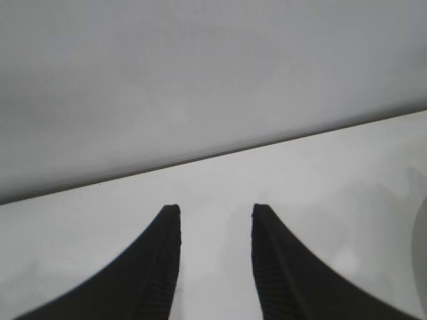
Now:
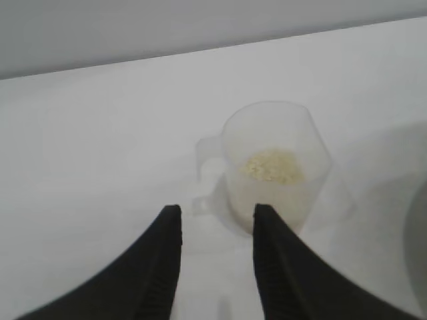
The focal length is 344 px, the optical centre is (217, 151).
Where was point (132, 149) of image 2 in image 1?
out of view
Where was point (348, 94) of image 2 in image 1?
hidden
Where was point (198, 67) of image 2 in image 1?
[107, 229]
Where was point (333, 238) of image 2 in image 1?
out of view
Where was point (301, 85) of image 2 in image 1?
hidden
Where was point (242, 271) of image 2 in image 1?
out of view
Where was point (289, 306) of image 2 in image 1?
on the gripper
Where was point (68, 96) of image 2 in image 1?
out of view
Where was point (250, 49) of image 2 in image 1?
[186, 184]
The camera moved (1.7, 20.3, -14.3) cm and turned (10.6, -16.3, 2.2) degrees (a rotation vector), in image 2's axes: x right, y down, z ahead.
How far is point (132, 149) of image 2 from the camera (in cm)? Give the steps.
In image 1: out of view, so can't triangulate
Estimated depth ≈ 31.2 cm
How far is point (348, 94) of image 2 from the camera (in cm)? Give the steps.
In image 1: hidden, so can't triangulate
Estimated depth ≈ 36.0 cm
